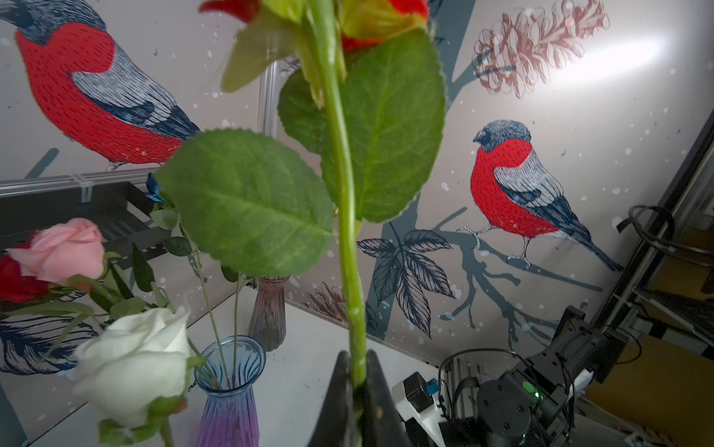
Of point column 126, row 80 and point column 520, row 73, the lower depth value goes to point column 126, row 80.
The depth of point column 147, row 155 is five hundred eleven millimetres.
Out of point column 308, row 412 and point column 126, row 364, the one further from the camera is point column 308, row 412.
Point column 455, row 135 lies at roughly six hundred fifteen millimetres from the camera.
